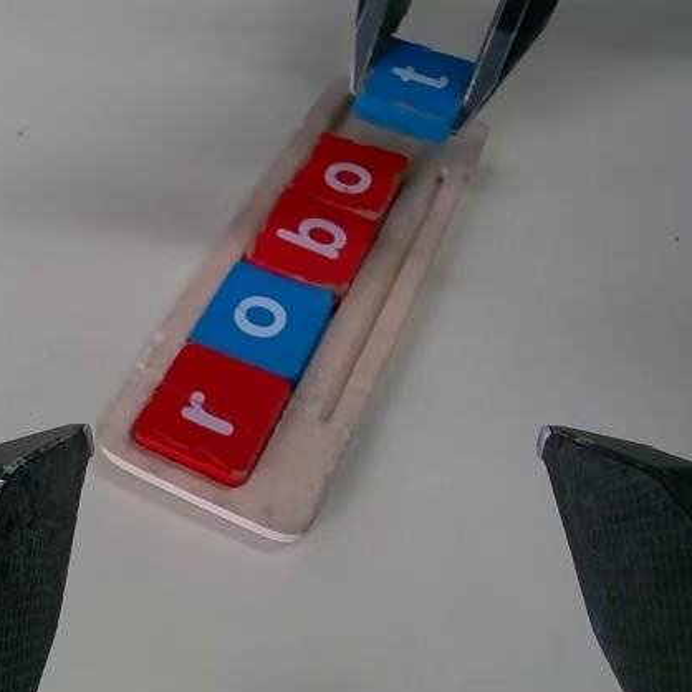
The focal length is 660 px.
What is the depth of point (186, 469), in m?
0.16
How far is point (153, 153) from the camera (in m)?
0.23
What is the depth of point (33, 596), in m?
0.08
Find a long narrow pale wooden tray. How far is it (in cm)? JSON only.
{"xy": [275, 505], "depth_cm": 16.1}
